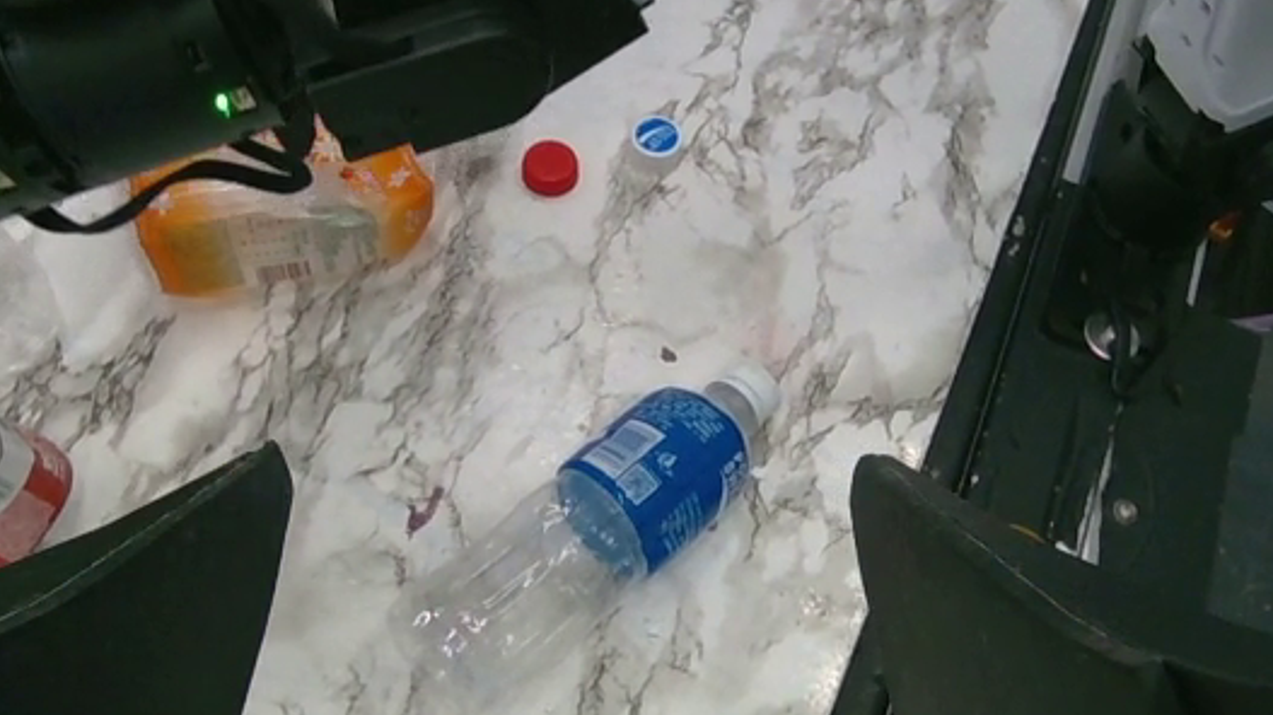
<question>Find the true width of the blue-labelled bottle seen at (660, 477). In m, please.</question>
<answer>Something like 0.06 meters.</answer>
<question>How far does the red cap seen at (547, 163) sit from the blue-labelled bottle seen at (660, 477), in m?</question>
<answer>approx 0.22 meters</answer>
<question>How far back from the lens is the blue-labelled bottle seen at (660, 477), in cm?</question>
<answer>The blue-labelled bottle seen at (660, 477) sits about 40 centimeters away.</answer>
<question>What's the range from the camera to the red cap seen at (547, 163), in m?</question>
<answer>About 0.53 meters from the camera.</answer>
